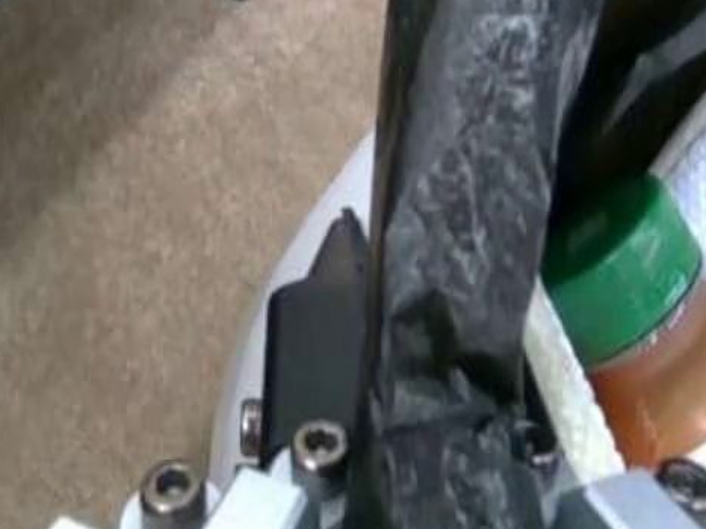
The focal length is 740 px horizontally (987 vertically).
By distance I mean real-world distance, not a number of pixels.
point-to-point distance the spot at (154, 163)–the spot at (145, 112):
3 cm
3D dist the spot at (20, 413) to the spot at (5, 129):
15 cm
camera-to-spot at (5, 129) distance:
48 cm
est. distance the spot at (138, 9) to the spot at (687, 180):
46 cm
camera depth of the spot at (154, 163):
51 cm
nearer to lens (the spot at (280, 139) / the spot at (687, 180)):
the spot at (687, 180)
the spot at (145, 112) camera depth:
53 cm
